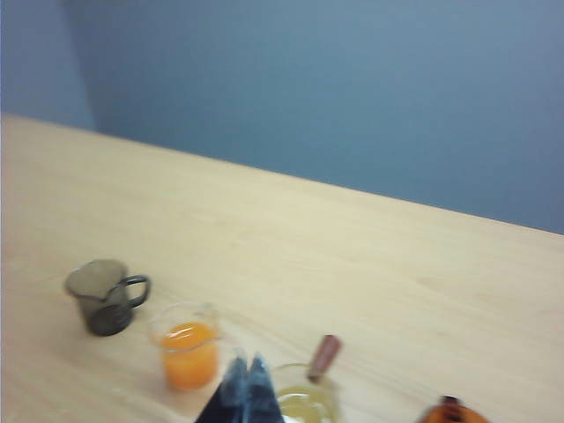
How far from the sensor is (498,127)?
4.295ft

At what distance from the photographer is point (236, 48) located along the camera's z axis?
154.2 cm

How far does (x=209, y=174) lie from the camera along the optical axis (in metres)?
0.755

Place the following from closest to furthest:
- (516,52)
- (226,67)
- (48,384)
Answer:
(48,384) → (516,52) → (226,67)

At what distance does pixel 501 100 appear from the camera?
1262 mm

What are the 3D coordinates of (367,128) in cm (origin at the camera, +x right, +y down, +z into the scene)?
(30.1, -30.5, 149.2)

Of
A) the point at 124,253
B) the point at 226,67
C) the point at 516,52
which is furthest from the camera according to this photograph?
the point at 226,67

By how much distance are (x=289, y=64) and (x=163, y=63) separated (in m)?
0.595

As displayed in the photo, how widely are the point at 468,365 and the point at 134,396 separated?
32.3 centimetres

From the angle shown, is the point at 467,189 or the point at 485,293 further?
the point at 467,189

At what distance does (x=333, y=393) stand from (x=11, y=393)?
11.73 inches

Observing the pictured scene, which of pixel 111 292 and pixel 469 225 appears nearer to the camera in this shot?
pixel 111 292

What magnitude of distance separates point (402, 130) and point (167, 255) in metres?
1.120

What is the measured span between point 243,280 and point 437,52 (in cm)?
108.7

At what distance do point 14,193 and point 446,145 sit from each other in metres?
1.267

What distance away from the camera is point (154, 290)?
48.9 cm

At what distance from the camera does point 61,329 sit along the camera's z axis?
436mm

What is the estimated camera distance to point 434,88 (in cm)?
131.8

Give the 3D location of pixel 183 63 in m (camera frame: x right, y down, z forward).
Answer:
(-0.431, -0.610, 1.678)

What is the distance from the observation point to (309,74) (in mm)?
1472

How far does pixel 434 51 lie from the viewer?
4.130 ft

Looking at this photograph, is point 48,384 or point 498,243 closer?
point 48,384

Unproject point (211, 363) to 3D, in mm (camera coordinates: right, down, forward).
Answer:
(-71, 144, 378)
